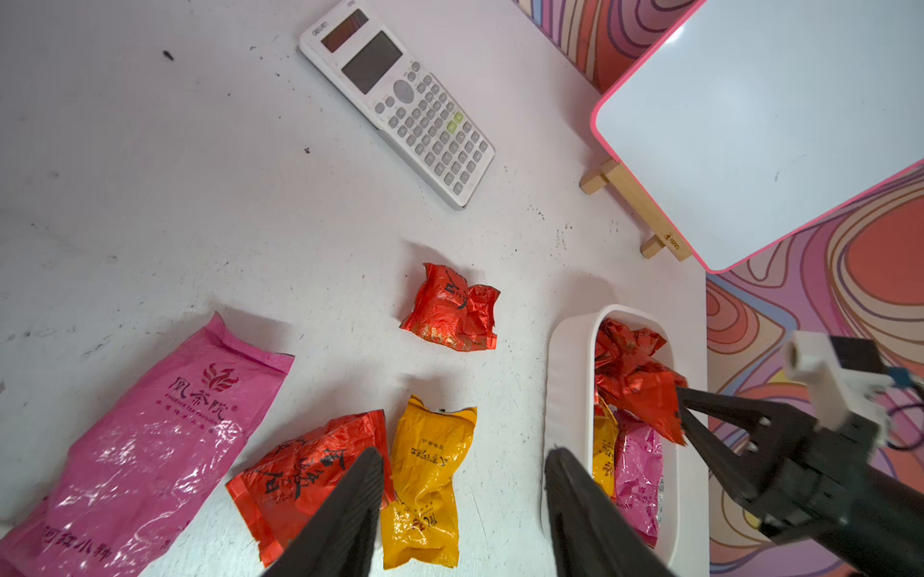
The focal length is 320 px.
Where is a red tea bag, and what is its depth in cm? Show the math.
Location: (450, 319)
Endpoints: (444, 345), (467, 285)
Apparent size = sqrt((467 - 444)**2 + (345 - 285)**2) = 64 px
Real size ~ 4.9 cm
Distance = focal length * real size / apparent size = 320 * 4.9 / 64 = 24.5 cm
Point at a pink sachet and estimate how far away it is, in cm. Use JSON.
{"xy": [146, 465], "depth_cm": 15.3}
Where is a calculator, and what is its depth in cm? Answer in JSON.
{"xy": [399, 94], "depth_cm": 27.1}
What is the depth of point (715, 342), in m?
0.645
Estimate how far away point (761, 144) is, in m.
0.375
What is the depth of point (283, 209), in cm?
22.5
